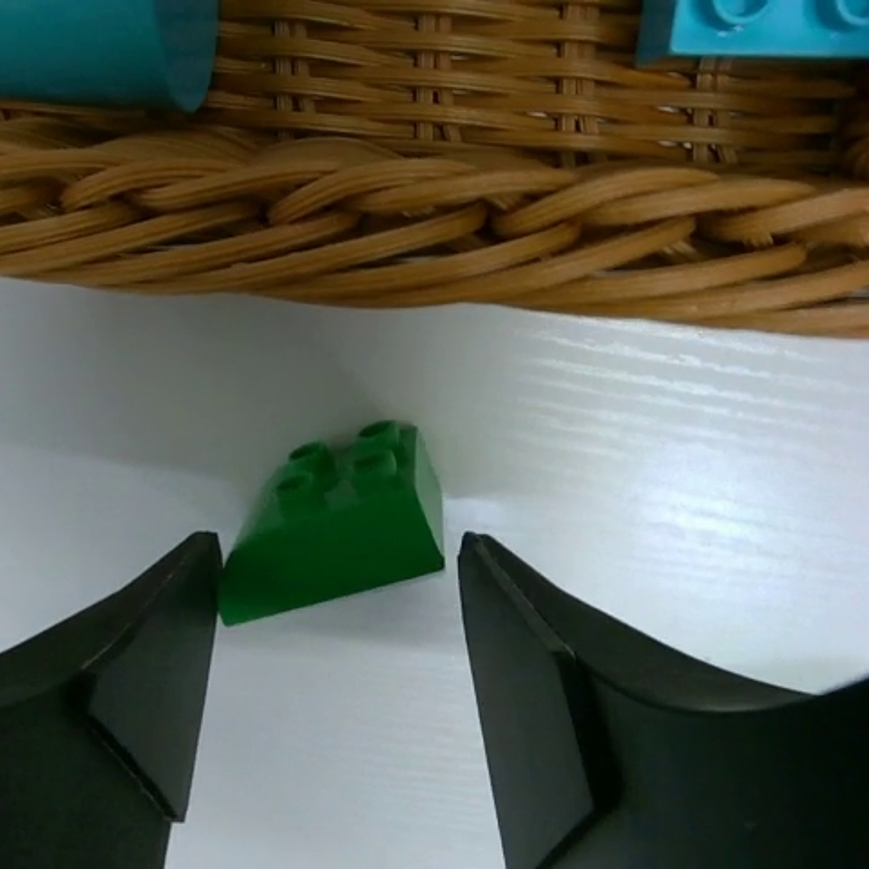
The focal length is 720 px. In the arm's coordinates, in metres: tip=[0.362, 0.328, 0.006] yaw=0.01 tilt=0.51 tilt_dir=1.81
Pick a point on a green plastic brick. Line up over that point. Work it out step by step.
Green plastic brick: pixel (344, 524)
Where the gripper would land: (338, 546)
Error right in the picture ≈ 0.003 m
Error up in the picture ≈ 0.013 m
Picture right, in the arm's axes = (cos(yaw), sin(yaw)) = (cos(0.01), sin(0.01)) = (1.000, 0.010)
Picture up, in the arm's axes = (-sin(yaw), cos(yaw)) = (-0.010, 1.000)
Move = error right · picture right + error up · picture up = 0.003 · (1.000, 0.010) + 0.013 · (-0.010, 1.000) = (0.003, 0.013) m
Target = tip + move = (0.362, 0.328) + (0.003, 0.013) = (0.365, 0.341) m
Distance to move = √(0.003² + 0.013²) = 0.013 m
Lined up to begin with (within 0.02 m)? 0.013 < 0.02, so yes
